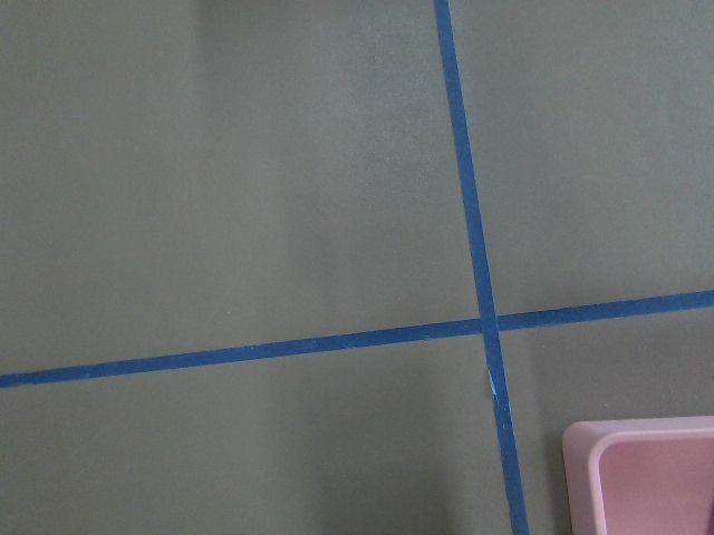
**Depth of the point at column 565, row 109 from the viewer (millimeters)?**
350 mm

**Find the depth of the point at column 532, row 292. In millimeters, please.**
335 mm

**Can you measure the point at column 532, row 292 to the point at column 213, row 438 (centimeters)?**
23.6 cm

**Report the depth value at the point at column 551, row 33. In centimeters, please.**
36.0 cm

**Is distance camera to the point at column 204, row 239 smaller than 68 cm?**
yes

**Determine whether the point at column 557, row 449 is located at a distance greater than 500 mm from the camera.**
no

